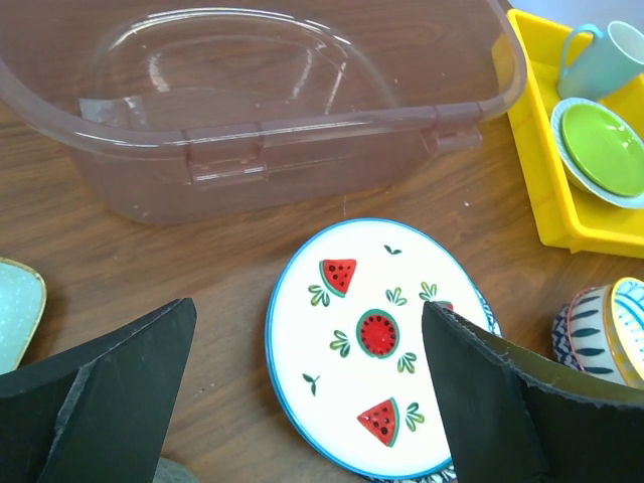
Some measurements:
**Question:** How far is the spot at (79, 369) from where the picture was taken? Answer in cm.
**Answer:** 8.1 cm

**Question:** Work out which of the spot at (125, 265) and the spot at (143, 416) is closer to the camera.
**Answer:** The spot at (143, 416)

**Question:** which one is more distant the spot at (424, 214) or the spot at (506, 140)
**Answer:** The spot at (506, 140)

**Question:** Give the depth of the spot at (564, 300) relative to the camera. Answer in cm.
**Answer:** 46.1 cm

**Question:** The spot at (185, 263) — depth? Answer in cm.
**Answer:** 34.7 cm

